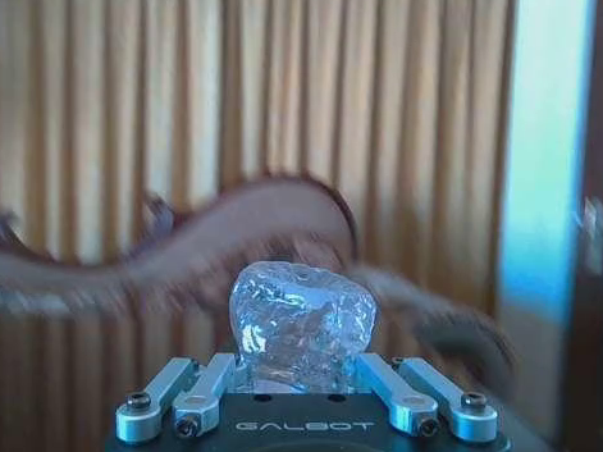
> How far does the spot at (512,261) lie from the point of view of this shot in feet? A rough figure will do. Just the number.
7
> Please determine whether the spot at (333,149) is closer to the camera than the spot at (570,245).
no
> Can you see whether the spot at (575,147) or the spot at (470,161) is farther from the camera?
spot at (470,161)
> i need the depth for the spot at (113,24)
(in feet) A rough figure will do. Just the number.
8
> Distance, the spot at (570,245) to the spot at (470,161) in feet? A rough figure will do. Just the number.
3
